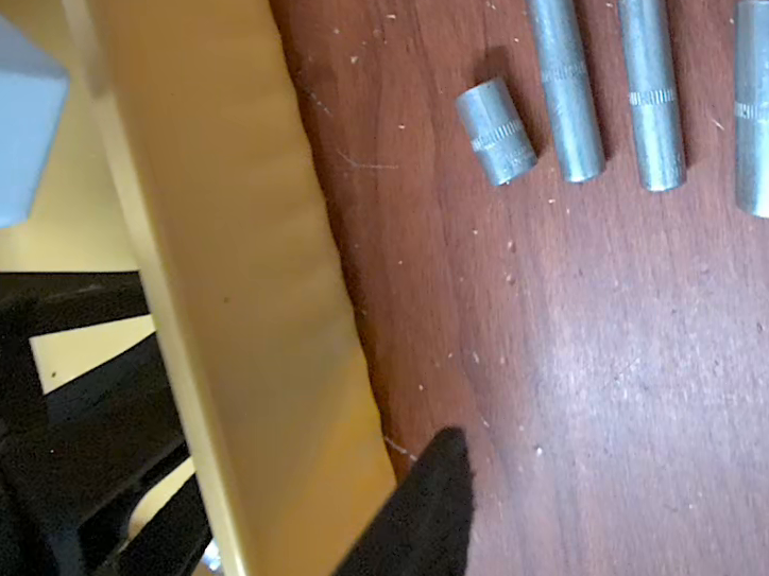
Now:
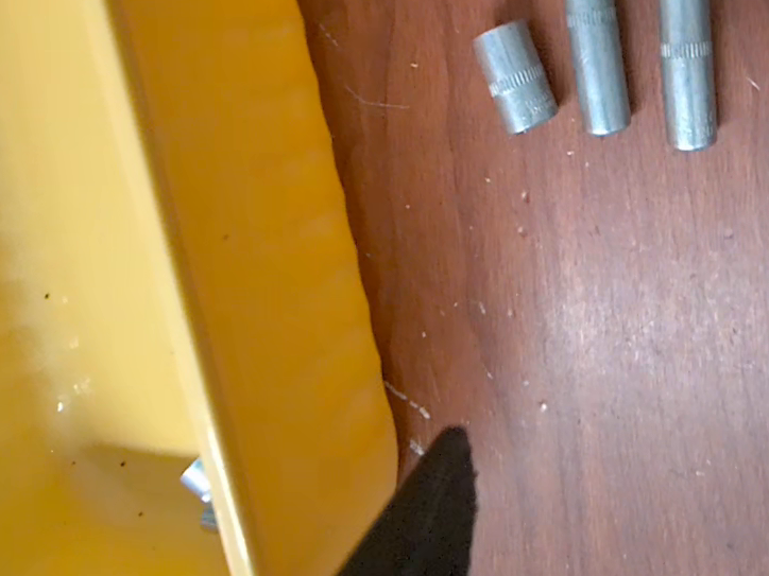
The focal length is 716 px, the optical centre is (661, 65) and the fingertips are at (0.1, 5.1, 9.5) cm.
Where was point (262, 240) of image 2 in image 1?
[262, 302]
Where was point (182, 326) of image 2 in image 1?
[189, 382]
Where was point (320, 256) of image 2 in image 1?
[316, 311]
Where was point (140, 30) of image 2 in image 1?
[144, 110]
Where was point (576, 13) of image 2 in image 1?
[549, 68]
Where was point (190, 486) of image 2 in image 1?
[206, 562]
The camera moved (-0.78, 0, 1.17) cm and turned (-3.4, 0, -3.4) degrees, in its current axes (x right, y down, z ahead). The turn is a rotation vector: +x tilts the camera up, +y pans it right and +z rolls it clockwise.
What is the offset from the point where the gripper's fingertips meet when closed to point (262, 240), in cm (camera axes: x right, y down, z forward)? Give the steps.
In image 1: (262, 302)
Lens distortion: small
With the camera's turn undone = (262, 302) rotated by (3.4, 0, 3.4) degrees = (257, 232)
Disparity in y = 232 - 240 = -8 px, too small to triangulate
Estimated depth ≈ 16.9 cm
Right of the camera ≈ -9.4 cm
Down from the camera ≈ 3.9 cm
Offset = (right, down, depth) - fingertips = (-9.4, 3.9, 16.9) - (0.1, 5.1, 9.5) = (-9.5, -1.2, 7.4) cm
Between the fingers? no
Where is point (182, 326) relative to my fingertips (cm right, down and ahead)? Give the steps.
In image 1: (189, 382)
Lens distortion: small, but non-square pixels can throw off triangulation
Estimated depth ≈ 14.1 cm
Right of the camera ≈ -9.4 cm
Down from the camera ≈ 4.8 cm
Offset = (right, down, depth) - fingertips = (-9.4, 4.8, 14.1) - (0.1, 5.1, 9.5) = (-9.5, -0.3, 4.6) cm
Between the fingers? no
